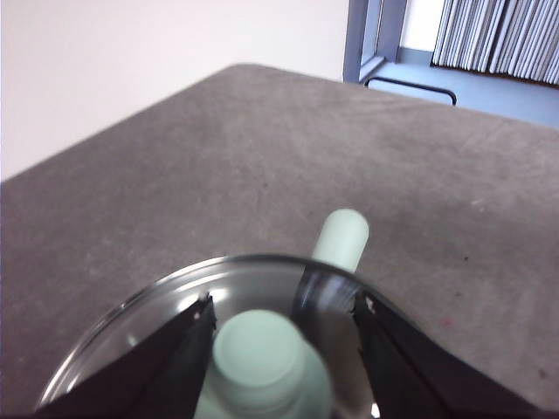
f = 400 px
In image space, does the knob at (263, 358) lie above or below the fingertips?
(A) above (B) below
(B) below
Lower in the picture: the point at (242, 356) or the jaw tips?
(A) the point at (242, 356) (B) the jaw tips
(A) the point at (242, 356)
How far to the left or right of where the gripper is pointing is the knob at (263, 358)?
0.8 cm to the left
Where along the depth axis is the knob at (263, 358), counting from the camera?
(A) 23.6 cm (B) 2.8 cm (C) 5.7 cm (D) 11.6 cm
(D) 11.6 cm
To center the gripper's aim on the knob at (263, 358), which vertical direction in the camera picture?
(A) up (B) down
(B) down
